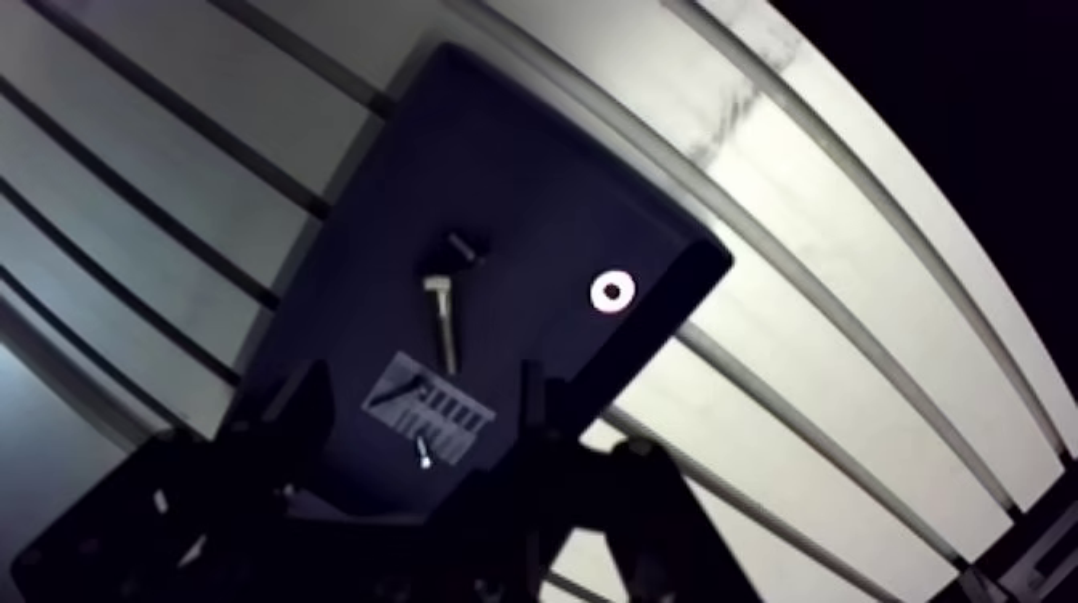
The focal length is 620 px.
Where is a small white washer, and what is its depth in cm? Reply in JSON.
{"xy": [611, 286], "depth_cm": 24.1}
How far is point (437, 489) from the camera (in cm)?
28.3
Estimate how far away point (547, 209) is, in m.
0.230
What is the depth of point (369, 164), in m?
0.207
